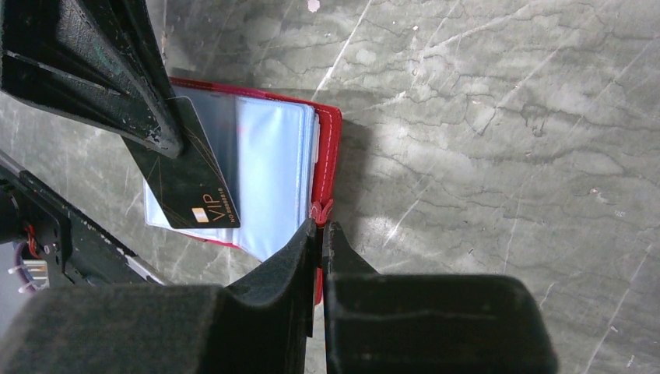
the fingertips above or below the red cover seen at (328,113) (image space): below
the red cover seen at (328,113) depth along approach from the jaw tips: 2.0 inches
